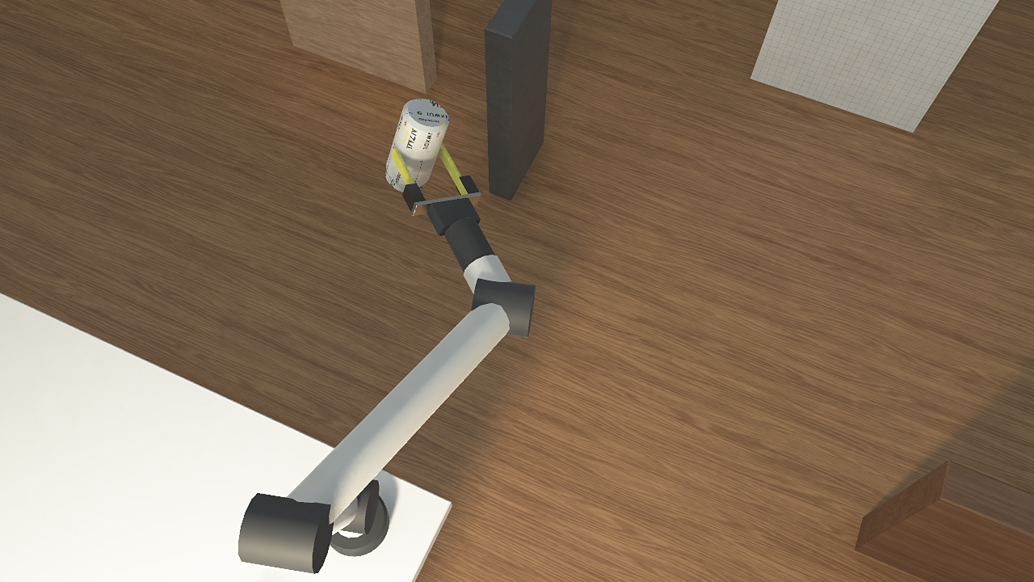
the surface at (820,389) depth (from camera) = 2.03 meters.
distance camera to the jar located at (418,141) = 1.23 meters.
nearest to cam (the surface at (358,512)|the surface at (184,464)) = The surface at (358,512).
camera range to the surface at (411,476) = 1.92 meters.
measured depth of the surface at (765,40) = 2.36 meters.
less depth (the surface at (359,523) vs the surface at (304,259)) = The surface at (359,523).
